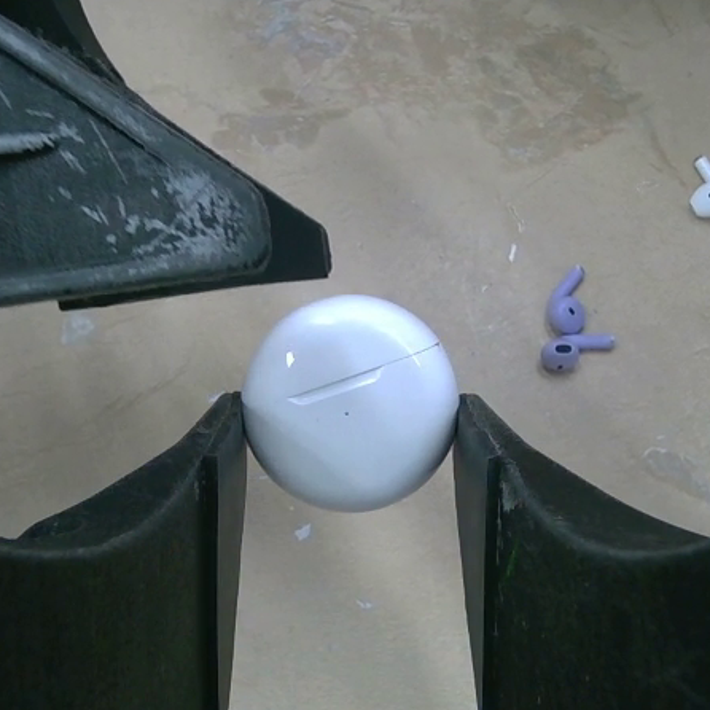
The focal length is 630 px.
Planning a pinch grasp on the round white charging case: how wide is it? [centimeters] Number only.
4.6
